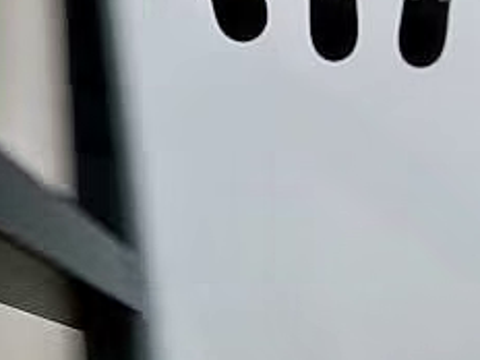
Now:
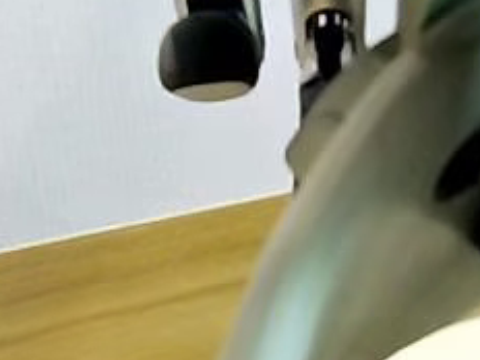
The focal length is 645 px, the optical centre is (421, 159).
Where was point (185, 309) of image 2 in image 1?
out of view
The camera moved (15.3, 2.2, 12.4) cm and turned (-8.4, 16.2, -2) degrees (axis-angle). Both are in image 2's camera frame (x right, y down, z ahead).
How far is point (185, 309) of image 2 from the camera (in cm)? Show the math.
Same point in image 1: out of view, so can't triangulate
Estimated depth ≈ 12.2 cm
